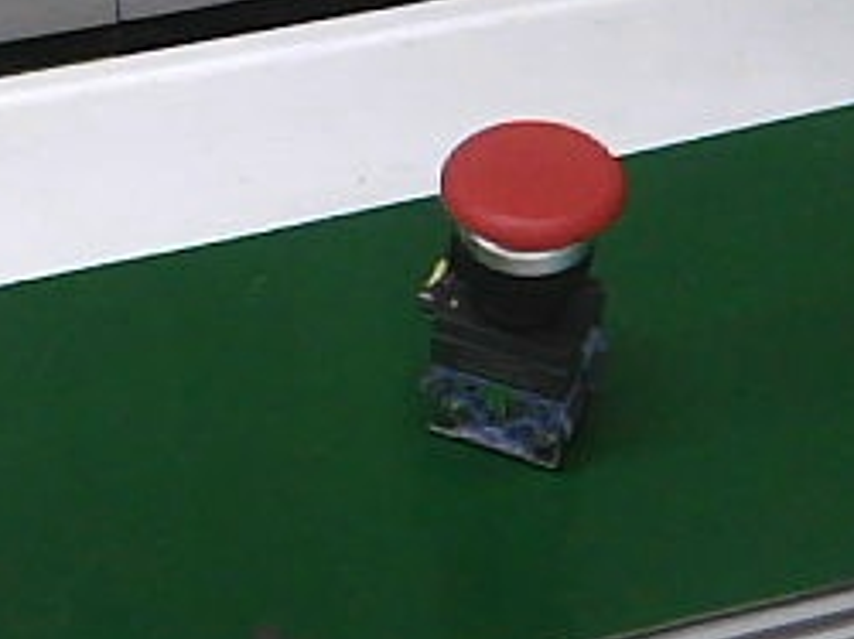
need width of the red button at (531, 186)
~3.7 centimeters
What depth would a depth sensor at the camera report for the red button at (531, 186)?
~34.7 centimeters
